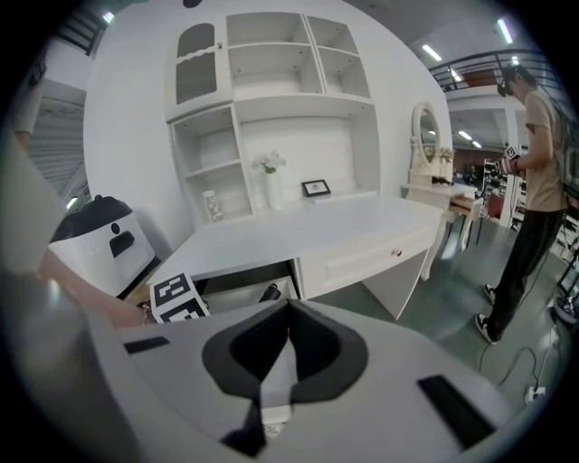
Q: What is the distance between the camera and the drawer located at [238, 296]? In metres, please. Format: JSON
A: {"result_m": 0.355}
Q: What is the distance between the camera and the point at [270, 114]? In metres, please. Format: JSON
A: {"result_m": 0.568}
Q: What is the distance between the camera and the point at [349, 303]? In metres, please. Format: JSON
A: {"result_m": 0.919}
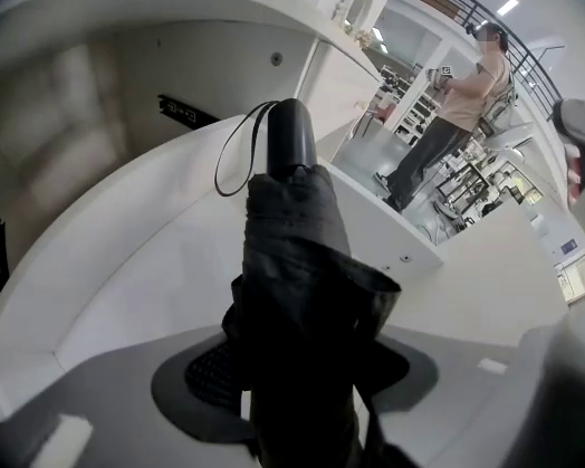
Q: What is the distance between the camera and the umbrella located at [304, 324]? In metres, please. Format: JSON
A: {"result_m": 0.071}
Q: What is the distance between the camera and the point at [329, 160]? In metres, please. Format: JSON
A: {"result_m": 0.785}
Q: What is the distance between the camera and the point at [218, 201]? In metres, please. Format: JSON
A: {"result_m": 0.192}
